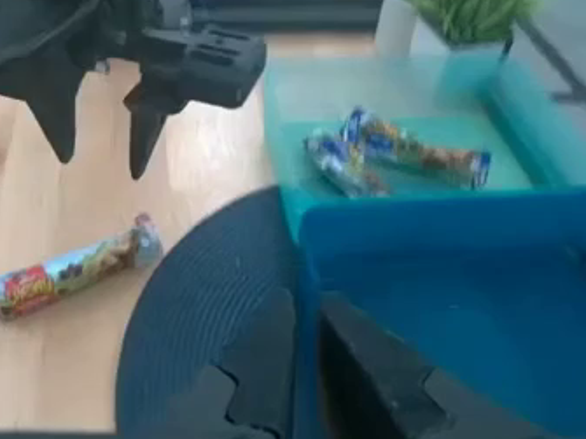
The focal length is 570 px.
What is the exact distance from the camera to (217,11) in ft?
2.24

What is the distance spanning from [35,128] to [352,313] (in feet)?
1.69

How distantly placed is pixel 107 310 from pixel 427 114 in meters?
0.39

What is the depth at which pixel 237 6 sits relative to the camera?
69.7 cm

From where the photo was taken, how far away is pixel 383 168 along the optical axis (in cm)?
53.5

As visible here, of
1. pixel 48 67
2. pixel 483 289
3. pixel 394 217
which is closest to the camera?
pixel 48 67

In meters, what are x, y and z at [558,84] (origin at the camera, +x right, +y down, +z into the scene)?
(1.148, -0.585, 2.544)

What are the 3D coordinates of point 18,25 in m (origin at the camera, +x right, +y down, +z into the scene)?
(-0.127, -0.090, 0.252)

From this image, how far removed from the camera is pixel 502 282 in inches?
18.64

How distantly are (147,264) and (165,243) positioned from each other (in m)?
0.03

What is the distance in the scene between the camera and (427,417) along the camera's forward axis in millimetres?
62

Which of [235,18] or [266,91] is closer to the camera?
[266,91]

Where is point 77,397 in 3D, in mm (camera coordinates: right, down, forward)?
(-142, 117, 357)

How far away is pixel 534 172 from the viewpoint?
0.55 meters

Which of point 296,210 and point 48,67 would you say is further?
point 296,210

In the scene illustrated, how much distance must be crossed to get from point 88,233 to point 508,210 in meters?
0.34

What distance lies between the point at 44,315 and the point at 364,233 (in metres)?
0.25

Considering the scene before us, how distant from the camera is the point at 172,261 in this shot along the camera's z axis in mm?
439

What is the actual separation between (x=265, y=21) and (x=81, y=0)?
45.5cm

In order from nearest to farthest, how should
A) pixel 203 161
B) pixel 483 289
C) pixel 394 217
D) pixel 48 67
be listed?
1. pixel 48 67
2. pixel 394 217
3. pixel 483 289
4. pixel 203 161

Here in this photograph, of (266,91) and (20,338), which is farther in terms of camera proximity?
(266,91)

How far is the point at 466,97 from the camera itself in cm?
61.8

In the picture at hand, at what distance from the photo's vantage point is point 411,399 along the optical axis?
0.07 m
